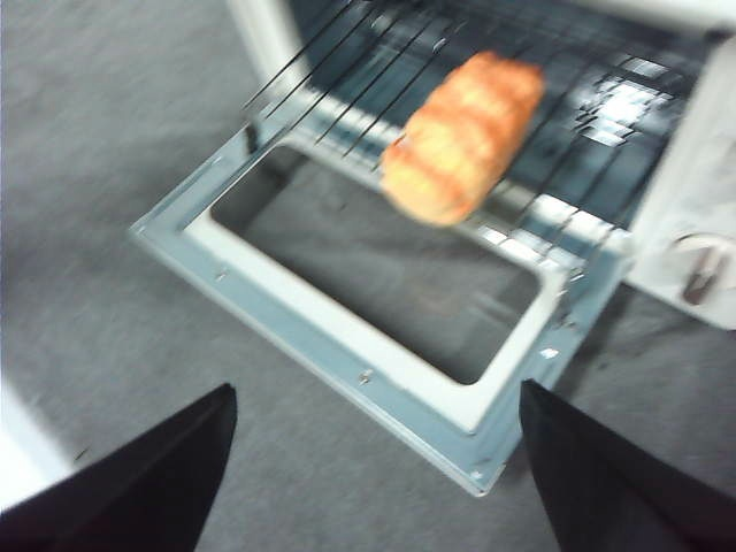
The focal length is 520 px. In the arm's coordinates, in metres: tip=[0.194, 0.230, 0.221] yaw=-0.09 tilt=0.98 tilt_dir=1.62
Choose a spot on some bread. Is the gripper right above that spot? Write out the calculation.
Bread: pixel (458, 144)
Where the gripper would land: (442, 527)
Gap right in the image ≈ 0.027 m
Gap up in the image ≈ 0.159 m
Image right, in the arm's axes = (cos(yaw), sin(yaw)) = (cos(-0.09), sin(-0.09)) = (0.996, -0.090)
Image up, in the arm's axes = (-sin(yaw), cos(yaw)) = (0.090, 0.996)
Move = gap right · image right + gap up · image up = 0.027 · (0.996, -0.090) + 0.159 · (0.090, 0.996) = (0.041, 0.156) m
Goal = tip + move = (0.194, 0.230) + (0.041, 0.156) = (0.235, 0.386) m
Length of the move = √(0.041² + 0.156²) = 0.161 m
Lined up (within 0.02 m)? 0.161 ≥ 0.02, so no
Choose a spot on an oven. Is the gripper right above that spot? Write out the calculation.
Oven: pixel (426, 322)
Where the gripper would land: (442, 527)
Gap right in the image ≈ -0.003 m
Gap up in the image ≈ 0.121 m
Image right, in the arm's axes = (cos(yaw), sin(yaw)) = (cos(-0.09), sin(-0.09)) = (0.996, -0.090)
Image up, in the arm's axes = (-sin(yaw), cos(yaw)) = (0.090, 0.996)
Move = gap right · image right + gap up · image up = -0.003 · (0.996, -0.090) + 0.121 · (0.090, 0.996) = (0.008, 0.121) m
Goal = tip + move = (0.194, 0.230) + (0.008, 0.121) = (0.202, 0.351) m
Length of the move = √(0.008² + 0.121²) = 0.121 m
Lined up (within 0.02 m)? 0.121 ≥ 0.02, so no
